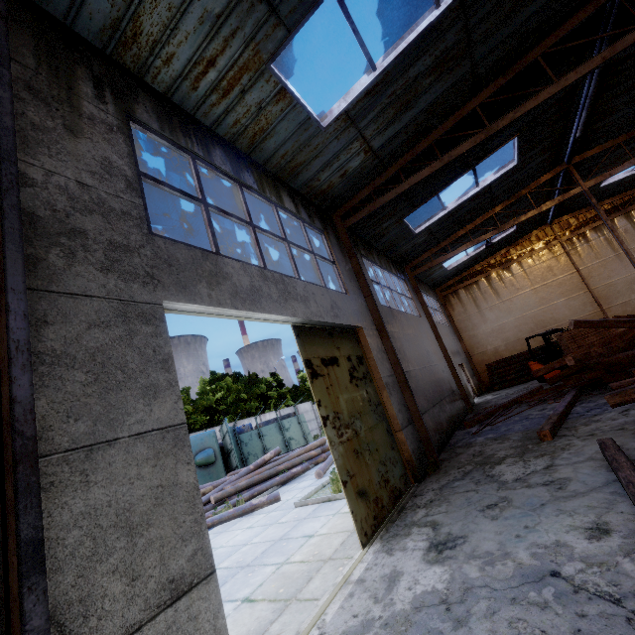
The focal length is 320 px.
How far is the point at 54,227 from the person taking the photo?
9.73 feet

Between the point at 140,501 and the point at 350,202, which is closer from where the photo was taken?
the point at 140,501

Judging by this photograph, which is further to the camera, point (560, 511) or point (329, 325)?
point (329, 325)

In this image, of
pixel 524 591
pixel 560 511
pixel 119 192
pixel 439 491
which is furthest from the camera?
pixel 439 491

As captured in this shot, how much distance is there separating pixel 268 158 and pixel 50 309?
19.8 feet

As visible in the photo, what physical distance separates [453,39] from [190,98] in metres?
5.53

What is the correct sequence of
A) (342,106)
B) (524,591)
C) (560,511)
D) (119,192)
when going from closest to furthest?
(524,591) < (119,192) < (560,511) < (342,106)

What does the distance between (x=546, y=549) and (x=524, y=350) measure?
20460mm

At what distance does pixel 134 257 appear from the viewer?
139 inches

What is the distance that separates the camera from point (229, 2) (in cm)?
467

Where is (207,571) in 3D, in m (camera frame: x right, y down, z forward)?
(-0.97, 2.24, 2.79)

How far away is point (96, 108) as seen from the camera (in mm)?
4016

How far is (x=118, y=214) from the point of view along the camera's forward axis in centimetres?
361

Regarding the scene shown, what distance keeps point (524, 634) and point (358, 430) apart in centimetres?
389

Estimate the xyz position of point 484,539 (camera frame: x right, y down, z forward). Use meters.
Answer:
(2.19, 2.91, 4.17)

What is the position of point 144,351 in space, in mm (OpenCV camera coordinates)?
(-1730, 342, 3172)

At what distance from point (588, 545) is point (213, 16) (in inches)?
328

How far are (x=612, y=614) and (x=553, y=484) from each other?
113 inches

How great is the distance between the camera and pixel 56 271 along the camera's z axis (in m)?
2.82

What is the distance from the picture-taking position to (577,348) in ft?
44.3

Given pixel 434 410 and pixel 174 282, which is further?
pixel 434 410

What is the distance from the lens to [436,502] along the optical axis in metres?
5.88

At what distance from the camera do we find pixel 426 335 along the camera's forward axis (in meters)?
14.4
